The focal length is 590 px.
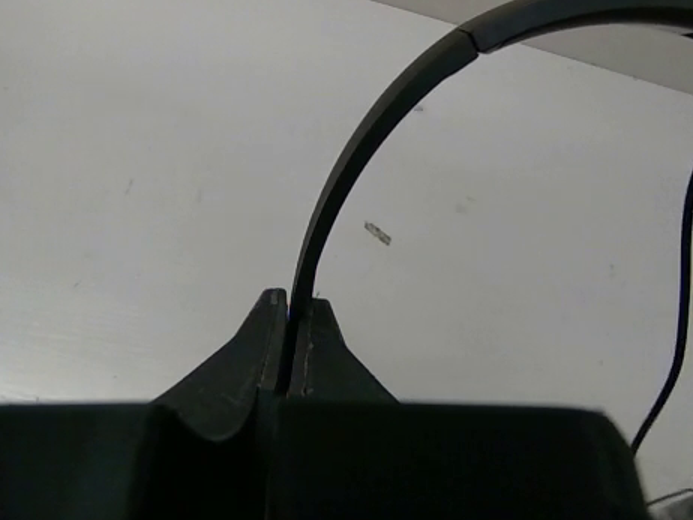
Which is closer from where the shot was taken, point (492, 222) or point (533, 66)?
point (492, 222)

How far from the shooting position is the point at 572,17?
104 mm

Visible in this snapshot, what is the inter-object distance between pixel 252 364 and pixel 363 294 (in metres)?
0.453

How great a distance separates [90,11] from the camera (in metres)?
0.594

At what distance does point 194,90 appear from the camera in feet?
1.928

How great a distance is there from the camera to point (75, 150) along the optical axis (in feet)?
1.739

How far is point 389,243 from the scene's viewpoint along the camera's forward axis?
1.894 ft

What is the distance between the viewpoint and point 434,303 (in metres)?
0.564

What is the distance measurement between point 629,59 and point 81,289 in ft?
2.263

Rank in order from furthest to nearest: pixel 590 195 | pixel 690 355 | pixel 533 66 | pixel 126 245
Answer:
pixel 533 66, pixel 590 195, pixel 690 355, pixel 126 245

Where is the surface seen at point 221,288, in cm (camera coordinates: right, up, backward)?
(-11.0, -2.5, -51.6)

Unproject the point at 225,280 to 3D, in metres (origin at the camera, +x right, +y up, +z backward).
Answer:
(-0.107, -0.018, -0.520)

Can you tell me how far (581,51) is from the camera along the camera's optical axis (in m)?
0.740

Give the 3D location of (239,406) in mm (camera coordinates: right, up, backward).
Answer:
(-14, -20, -79)

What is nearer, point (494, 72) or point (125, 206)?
point (125, 206)

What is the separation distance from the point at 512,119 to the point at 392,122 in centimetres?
61.3

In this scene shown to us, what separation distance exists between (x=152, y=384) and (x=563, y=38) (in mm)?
619

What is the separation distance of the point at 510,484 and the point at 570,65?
806 mm

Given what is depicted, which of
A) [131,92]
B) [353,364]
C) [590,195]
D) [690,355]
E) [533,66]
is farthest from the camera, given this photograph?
[533,66]

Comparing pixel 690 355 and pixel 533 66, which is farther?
pixel 533 66

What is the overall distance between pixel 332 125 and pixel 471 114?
168 millimetres

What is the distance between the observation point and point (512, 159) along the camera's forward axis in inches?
25.91

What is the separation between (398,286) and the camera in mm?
561
